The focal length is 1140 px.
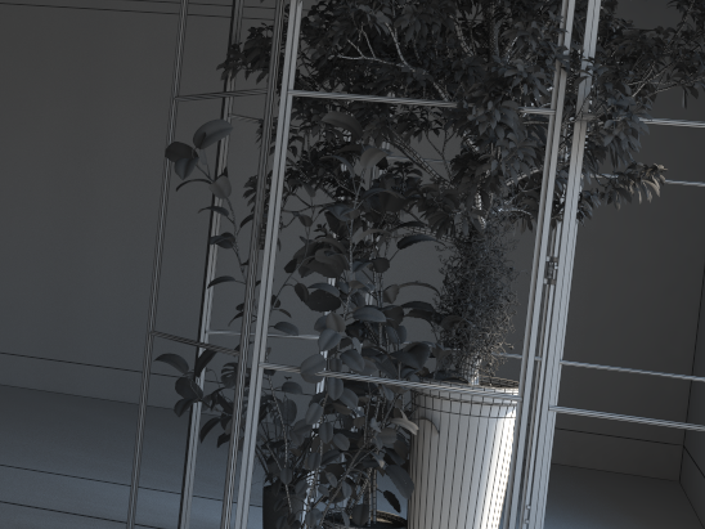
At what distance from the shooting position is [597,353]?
33.2ft

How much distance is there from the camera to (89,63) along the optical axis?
11087 mm

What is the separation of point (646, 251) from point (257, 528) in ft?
16.3

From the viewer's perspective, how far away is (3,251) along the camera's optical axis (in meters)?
11.2

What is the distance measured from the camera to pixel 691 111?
10.0m

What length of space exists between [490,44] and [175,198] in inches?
237

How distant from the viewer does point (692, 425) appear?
433 centimetres

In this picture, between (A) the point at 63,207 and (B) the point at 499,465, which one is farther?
(A) the point at 63,207

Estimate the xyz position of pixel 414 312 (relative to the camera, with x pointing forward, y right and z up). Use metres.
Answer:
(5.57, 0.30, -0.23)

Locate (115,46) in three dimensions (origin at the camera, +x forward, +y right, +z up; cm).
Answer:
(1104, -230, 211)

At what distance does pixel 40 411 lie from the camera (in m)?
9.85

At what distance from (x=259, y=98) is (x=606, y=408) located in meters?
4.26

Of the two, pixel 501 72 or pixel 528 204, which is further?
pixel 528 204

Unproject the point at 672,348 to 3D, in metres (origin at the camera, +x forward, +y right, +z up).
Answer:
(10.00, 2.77, -0.73)

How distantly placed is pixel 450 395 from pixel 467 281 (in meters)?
0.56

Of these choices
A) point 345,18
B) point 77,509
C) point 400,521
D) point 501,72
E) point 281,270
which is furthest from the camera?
point 281,270

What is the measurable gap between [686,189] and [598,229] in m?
0.81

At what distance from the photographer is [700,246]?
997 centimetres

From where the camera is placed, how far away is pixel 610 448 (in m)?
10.1

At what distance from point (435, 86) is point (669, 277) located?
554 centimetres

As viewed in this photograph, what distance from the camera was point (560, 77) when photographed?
444cm

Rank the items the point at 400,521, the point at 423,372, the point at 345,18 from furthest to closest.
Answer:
the point at 400,521 → the point at 423,372 → the point at 345,18

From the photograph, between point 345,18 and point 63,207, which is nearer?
point 345,18
